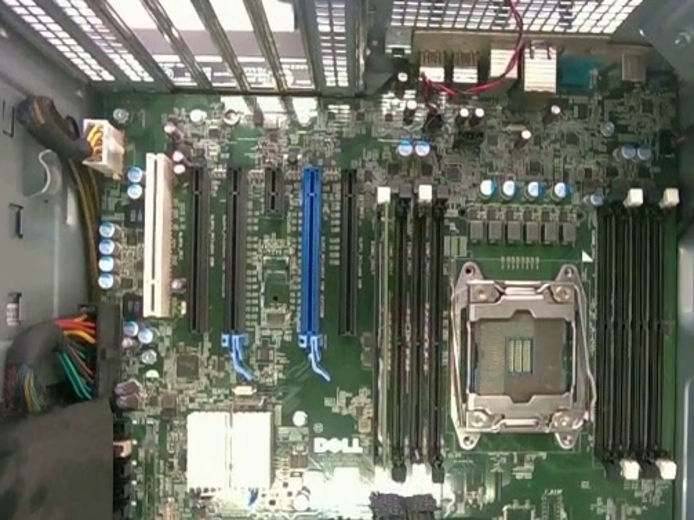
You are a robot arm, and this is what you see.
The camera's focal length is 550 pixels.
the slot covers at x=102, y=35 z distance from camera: 24.0 cm
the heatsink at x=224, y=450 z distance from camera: 29.3 cm
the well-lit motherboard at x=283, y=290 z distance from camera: 30.3 cm
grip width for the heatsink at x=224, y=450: 4.6 cm
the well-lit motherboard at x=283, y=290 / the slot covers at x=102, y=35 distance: 14.7 cm
